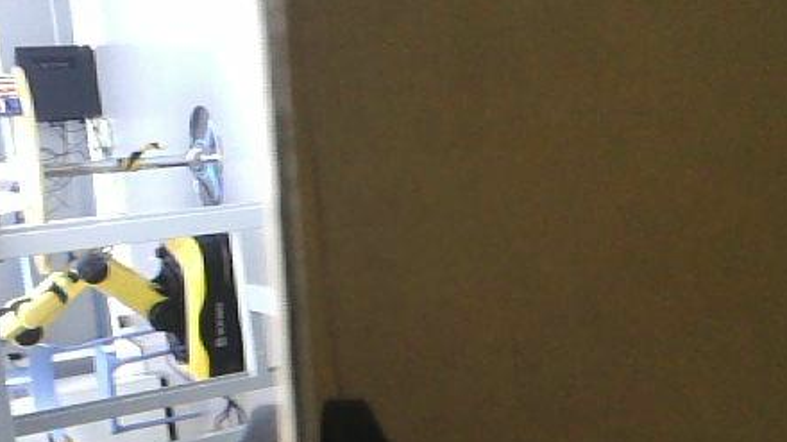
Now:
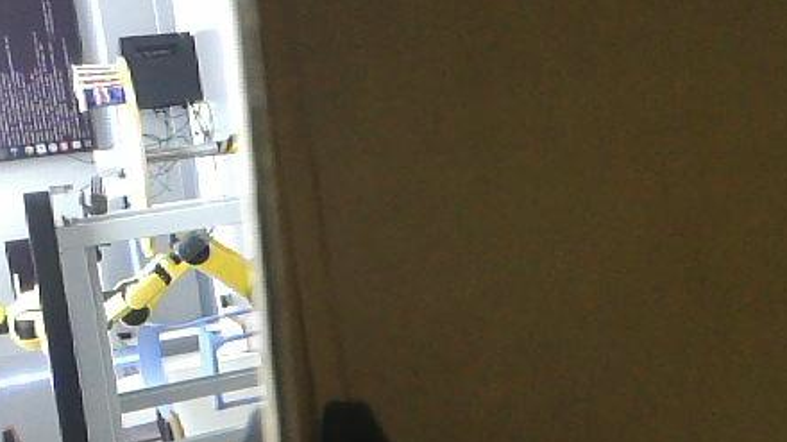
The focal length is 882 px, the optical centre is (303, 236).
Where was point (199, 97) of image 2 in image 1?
[98, 112]
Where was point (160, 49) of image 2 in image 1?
[58, 61]
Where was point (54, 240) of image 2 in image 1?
out of view
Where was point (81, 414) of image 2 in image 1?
out of view
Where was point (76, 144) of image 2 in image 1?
out of view
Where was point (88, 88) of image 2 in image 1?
out of view
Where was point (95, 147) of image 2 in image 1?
out of view
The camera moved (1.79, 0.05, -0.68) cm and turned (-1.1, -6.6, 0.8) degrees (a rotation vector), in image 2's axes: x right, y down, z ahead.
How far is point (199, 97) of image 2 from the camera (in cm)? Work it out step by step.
Match in image 1: (98, 112)
Lens distortion: small
With the camera's turn undone = (98, 112) rotated by (1.1, 6.6, -0.8) degrees = (201, 99)
Parallax in x = 201 - 199 = 2 px, too small to triangulate
Estimated depth ≈ 399.4 cm
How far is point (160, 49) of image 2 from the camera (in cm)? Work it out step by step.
Match in image 1: (58, 61)
Lens distortion: small
With the camera's turn undone = (58, 61) rotated by (1.1, 6.6, -0.8) degrees = (161, 51)
Parallax in y = 51 - 49 = 2 px, too small to triangulate
Estimated depth ≈ 393.2 cm
